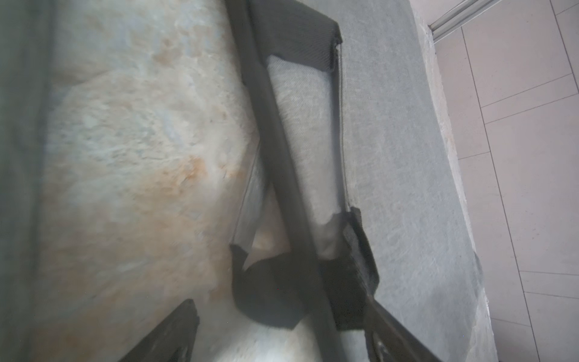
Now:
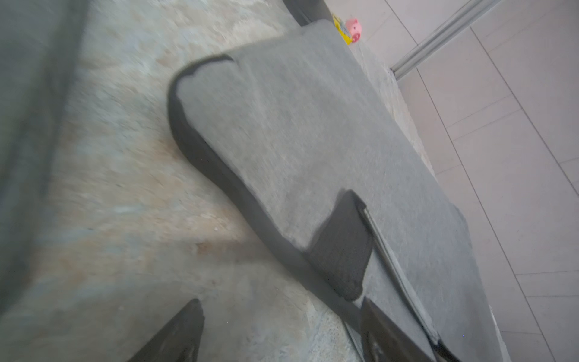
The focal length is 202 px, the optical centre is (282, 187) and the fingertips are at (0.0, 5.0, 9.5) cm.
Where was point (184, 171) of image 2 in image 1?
[192, 205]
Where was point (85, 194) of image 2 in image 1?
[83, 257]
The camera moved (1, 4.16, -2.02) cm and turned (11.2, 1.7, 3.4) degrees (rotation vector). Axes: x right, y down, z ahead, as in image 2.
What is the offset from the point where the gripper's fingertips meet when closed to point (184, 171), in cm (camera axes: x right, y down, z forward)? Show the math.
Same point in image 1: (192, 205)
Lens distortion: small
Corrected for the turn = (192, 205) rotated by (-11.2, -1.7, -3.4) degrees = (183, 252)
Parallax in y = 252 − 171 = 81 px
Pixels from centre = 252 − 187 = 65 px
Depth = (focal length × move down − pixels from centre × move ahead) / parallax = (202 × 4.16 − 65 × (-2.02)) / 81 = (840.32 − (-131.3)) / 81 = 971.62 / 81 = 12.0 cm
Right of the camera = (x − centre x) × depth / focal length = (184 − 282) × 12.0 / 202 = -5.8 cm
Down from the camera = (y − centre y) × depth / focal length = (171 − 187) × 12.0 / 202 = -1.0 cm
From the fingertips = (right, down, depth) − fingertips = (-5.8, -1.0, 12.0) − (0.0, 5.0, 9.5) = (-5.8, -6.0, 2.5) cm
Between the fingers? no
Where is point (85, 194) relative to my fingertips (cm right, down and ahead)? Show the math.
Same point in image 1: (83, 257)
Lens distortion: small
Corrected for the turn = (83, 257) rotated by (-11.2, -1.7, -3.4) degrees = (56, 322)
Parallax in y = 322 − 194 = 128 px
Pixels from centre = 322 − 187 = 135 px
Depth = (focal length × move down − pixels from centre × move ahead) / parallax = (202 × 4.16 − 135 × (-2.02)) / 128 = (840.32 − (-272.7)) / 128 = 1113.02 / 128 = 8.7 cm
Right of the camera = (x − centre x) × depth / focal length = (85 − 282) × 8.7 / 202 = -8.5 cm
Down from the camera = (y − centre y) × depth / focal length = (194 − 187) × 8.7 / 202 = 0.3 cm
From the fingertips = (right, down, depth) − fingertips = (-8.5, 0.3, 8.7) − (0.0, 5.0, 9.5) = (-8.5, -4.7, -0.8) cm
Between the fingers? no
